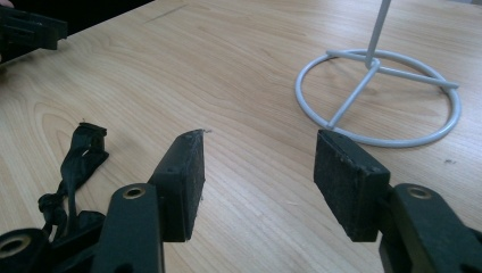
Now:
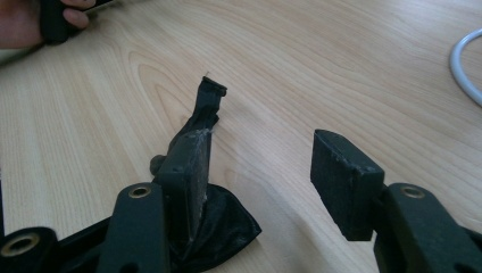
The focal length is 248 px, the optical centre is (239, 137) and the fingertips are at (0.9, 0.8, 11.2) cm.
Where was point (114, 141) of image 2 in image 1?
[10, 188]
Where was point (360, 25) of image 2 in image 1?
[237, 61]
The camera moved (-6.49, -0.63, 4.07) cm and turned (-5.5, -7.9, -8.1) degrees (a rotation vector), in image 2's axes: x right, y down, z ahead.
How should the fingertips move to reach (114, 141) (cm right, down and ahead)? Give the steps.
Match in image 1: (10, 188)
Lens distortion: small
With the camera's turn undone = (10, 188) rotated by (5.5, 7.9, 8.1) degrees = (65, 133)
Parallax in x = 65 - 114 = -49 px
Pixels from centre = 65 - 239 = -174 px
Depth = (focal length * move right - pixels from centre * move ahead) / parallax = (248 * (-6.49) - (-174) * 4.07) / (-49) = (-1609.52 - (-708.18)) / (-49) = -901.34 / (-49) = 18.4 cm
Right of the camera = (x - centre x) * depth / focal length = (114 - 239) * 18.4 / 248 = -9.3 cm
Down from the camera = (y - centre y) * depth / focal length = (141 - 137) * 18.4 / 248 = 0.3 cm
From the fingertips = (right, down, depth) - fingertips = (-9.3, 0.3, 18.4) - (0.9, 0.8, 11.2) = (-10.2, -0.5, 7.2) cm
Between the fingers? no
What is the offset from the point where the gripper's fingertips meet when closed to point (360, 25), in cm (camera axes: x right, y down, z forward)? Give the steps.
Match in image 1: (237, 61)
Lens distortion: small
With the camera's turn undone = (237, 61) rotated by (5.5, 7.9, 8.1) degrees = (285, 36)
Parallax in x = 285 - 360 = -75 px
Pixels from centre = 285 - 239 = 46 px
Depth = (focal length * move right - pixels from centre * move ahead) / parallax = (248 * (-6.49) - 46 * 4.07) / (-75) = (-1609.52 - 187.22) / (-75) = -1796.74 / (-75) = 24.0 cm
Right of the camera ≈ 11.9 cm
Down from the camera ≈ -10.9 cm
From the fingertips = (right, down, depth) - fingertips = (11.9, -10.9, 24.0) - (0.9, 0.8, 11.2) = (11.0, -11.7, 12.8) cm
Between the fingers? no
